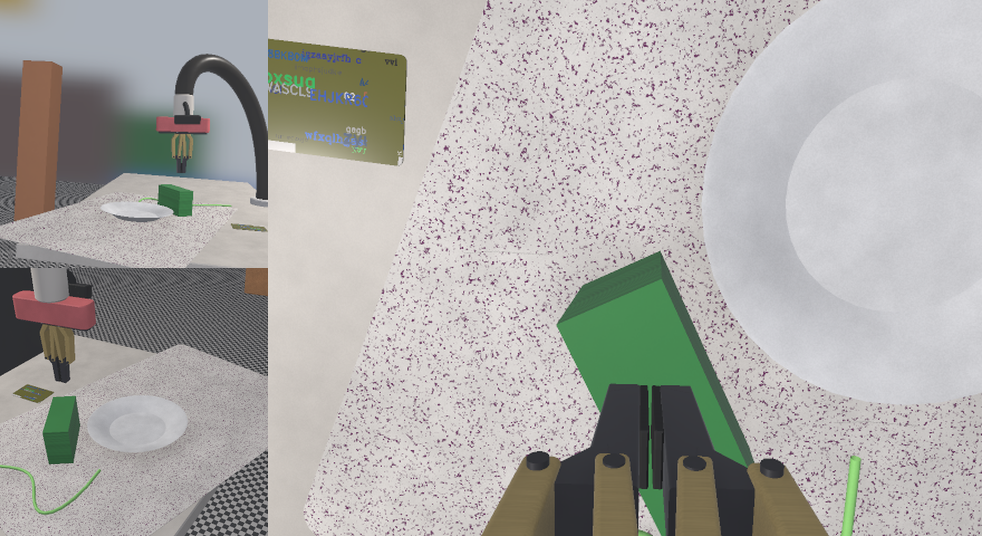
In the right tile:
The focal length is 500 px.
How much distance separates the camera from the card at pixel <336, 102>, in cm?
Somewhere near 25.1 centimeters.
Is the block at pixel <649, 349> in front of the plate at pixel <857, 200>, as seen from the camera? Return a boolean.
true
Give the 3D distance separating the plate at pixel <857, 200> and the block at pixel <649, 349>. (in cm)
Just about 13.1 centimeters.
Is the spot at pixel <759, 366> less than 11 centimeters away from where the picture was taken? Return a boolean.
false
